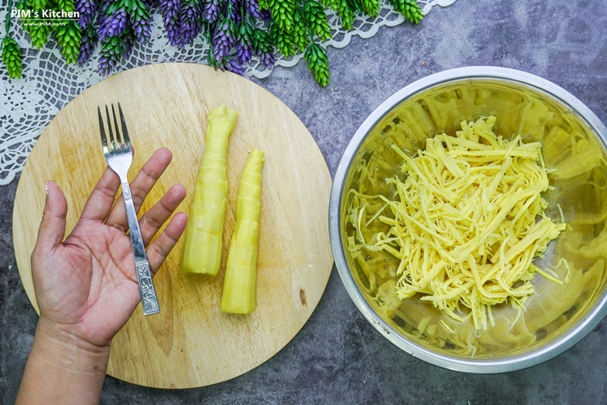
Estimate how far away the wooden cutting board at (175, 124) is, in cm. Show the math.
Opposite edges: (171, 62), (171, 389)
True span ≈ 30.2 cm
Span in pixels = 389 - 62 = 327 px
Focal length ≈ 660 px
Depth = focal length · true span / span in pixels = 660 · 30.2 / 327 = 61.0 cm
